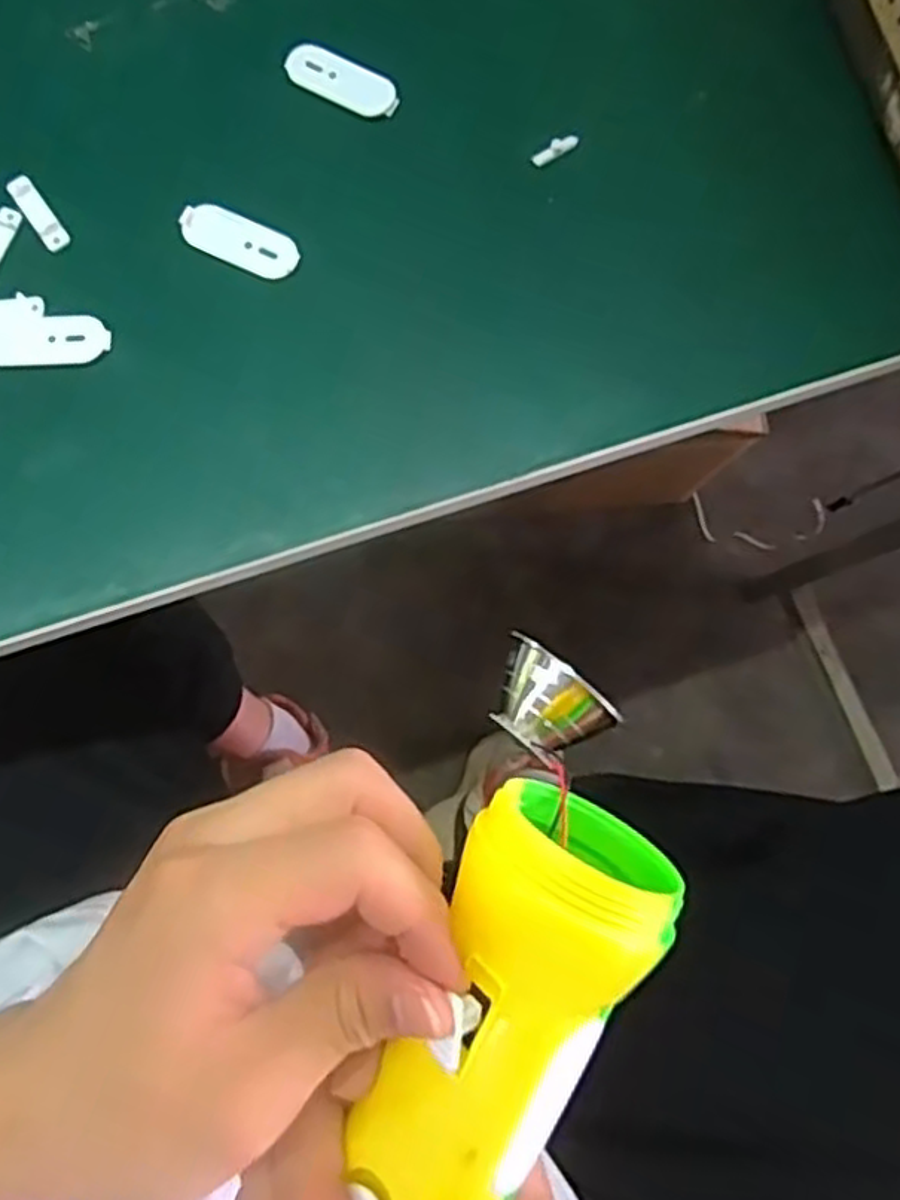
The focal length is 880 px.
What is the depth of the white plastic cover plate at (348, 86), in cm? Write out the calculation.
Edge pixels: (286, 55), (396, 108)
Physical size: about 5.0 cm
Size in the image = sqrt((396 - 286)^2 + (108 - 55)^2) = 122 px
Depth = focal length * physical size / size in the image = 880 * 5.0 / 122 = 36.1 cm
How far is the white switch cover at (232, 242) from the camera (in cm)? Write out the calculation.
Edge pixels: (180, 215), (297, 267)
Physical size: about 5.1 cm
Size in the image = sqrt((297 - 180)^2 + (267 - 215)^2) = 128 px
Depth = focal length * physical size / size in the image = 880 * 5.1 / 128 = 35.1 cm
